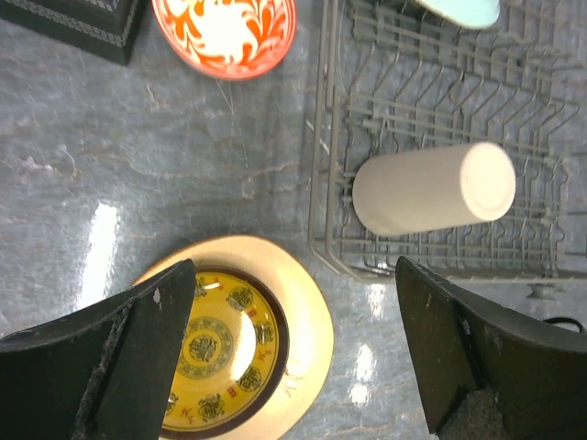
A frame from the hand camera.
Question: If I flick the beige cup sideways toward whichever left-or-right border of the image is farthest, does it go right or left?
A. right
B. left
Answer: B

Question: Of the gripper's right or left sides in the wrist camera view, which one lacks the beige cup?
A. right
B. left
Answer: B

